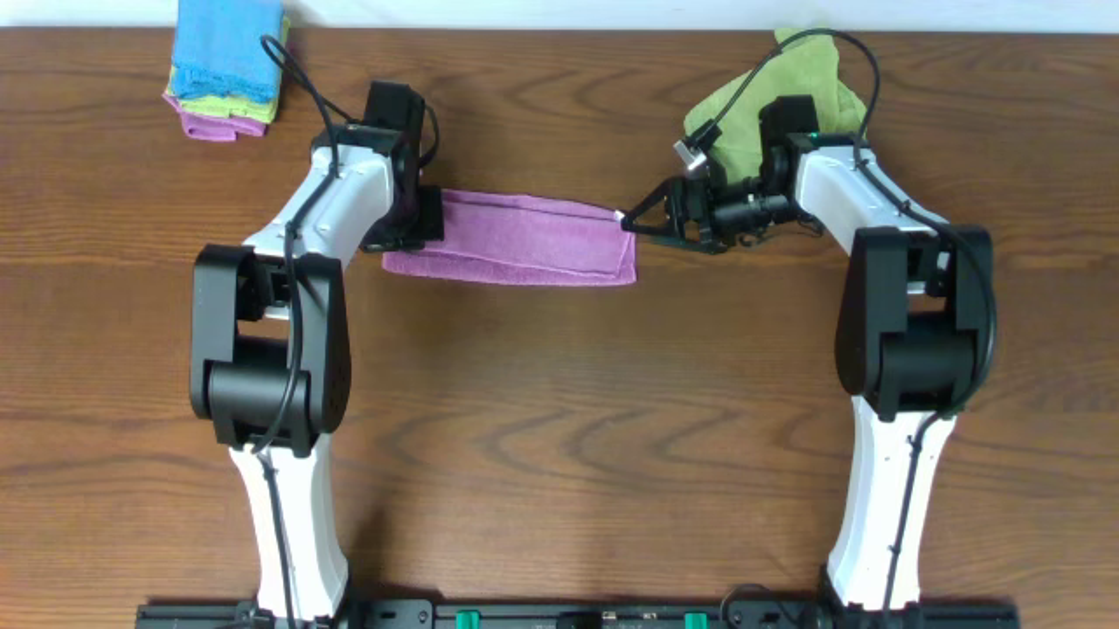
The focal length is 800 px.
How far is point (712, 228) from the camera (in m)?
0.843
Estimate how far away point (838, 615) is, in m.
0.688
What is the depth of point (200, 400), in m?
0.537
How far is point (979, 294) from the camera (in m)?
0.569
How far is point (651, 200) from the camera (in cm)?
86.4
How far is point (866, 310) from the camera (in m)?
0.572
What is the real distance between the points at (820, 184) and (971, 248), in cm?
17.1
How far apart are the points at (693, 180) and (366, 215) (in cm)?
36.6
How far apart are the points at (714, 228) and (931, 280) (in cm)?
27.8
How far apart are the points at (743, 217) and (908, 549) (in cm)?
36.9
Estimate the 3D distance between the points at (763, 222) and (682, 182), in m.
0.097
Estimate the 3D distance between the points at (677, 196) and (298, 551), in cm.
50.0
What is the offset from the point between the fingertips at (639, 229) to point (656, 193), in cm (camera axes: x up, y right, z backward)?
3.2, 1.2, 7.3
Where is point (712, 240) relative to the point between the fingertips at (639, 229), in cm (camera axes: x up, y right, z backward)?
-1.6, 7.8, 4.2
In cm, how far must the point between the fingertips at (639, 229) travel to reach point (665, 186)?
9.2
